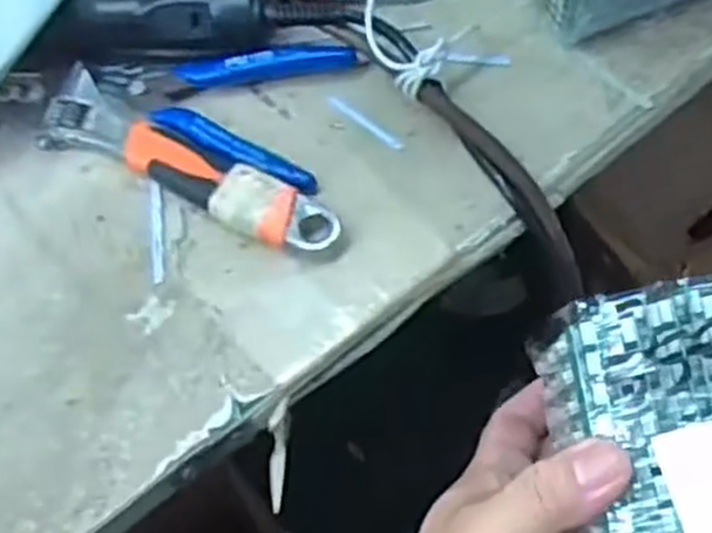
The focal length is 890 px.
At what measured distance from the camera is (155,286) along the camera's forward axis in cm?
40.8

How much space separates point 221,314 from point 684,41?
267 millimetres

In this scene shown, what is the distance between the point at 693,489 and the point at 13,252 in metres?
0.31

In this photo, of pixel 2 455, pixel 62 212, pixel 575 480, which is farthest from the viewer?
pixel 62 212

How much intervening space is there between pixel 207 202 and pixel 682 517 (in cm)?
24.4

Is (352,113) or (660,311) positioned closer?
(660,311)

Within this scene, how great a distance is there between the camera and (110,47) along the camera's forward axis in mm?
468

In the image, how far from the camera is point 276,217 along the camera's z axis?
0.40 m

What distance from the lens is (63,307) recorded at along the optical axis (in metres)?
0.41

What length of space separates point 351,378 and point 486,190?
0.70 meters

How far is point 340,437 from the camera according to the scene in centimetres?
107.5

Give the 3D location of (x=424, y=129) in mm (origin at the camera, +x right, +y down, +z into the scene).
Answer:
(33, -67, 434)

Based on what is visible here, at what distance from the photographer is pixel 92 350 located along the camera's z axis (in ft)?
1.29

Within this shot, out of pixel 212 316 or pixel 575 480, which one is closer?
pixel 575 480

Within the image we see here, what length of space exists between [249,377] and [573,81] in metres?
0.22

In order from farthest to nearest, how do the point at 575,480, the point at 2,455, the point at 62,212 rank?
the point at 62,212, the point at 2,455, the point at 575,480

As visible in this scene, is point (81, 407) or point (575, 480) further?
point (81, 407)

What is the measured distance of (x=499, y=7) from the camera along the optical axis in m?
0.47

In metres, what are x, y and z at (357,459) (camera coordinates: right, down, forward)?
(0.002, 0.235, 1.079)

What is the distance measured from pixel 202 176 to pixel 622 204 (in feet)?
2.06

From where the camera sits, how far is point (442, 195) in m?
0.41

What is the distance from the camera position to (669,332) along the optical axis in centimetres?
31.2

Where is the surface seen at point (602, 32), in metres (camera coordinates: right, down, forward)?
(0.124, -0.118, 0.445)
